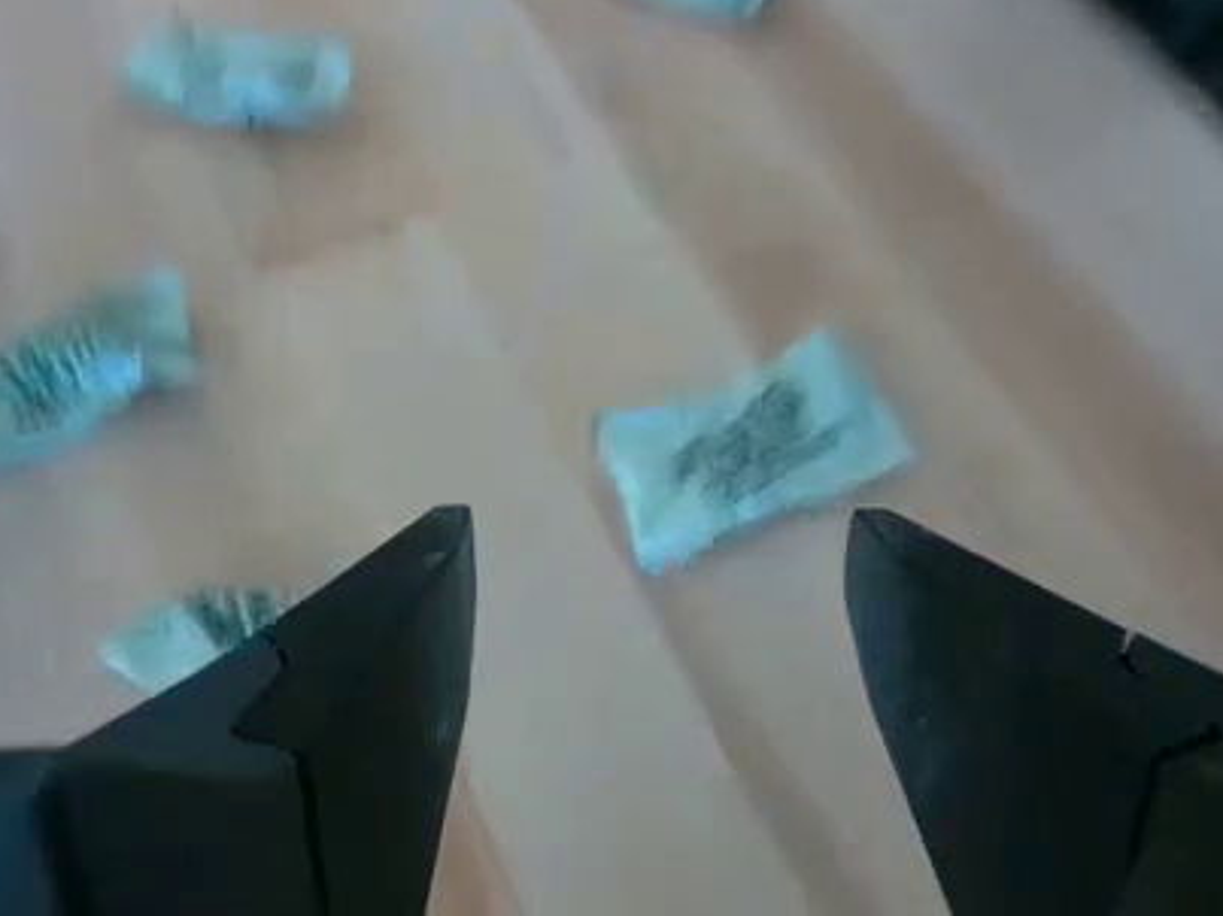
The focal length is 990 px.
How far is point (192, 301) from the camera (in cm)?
21.6
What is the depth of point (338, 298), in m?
0.217
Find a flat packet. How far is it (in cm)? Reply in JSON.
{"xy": [754, 444], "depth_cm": 19.9}
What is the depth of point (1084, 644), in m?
0.073
